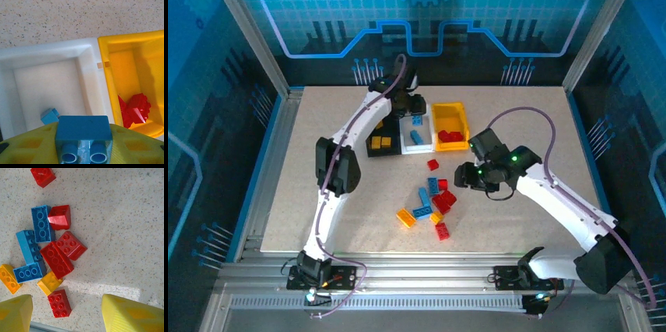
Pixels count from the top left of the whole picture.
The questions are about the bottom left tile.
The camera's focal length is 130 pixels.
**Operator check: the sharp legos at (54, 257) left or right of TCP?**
Left

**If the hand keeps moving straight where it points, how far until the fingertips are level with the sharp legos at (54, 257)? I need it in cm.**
Around 14.3 cm

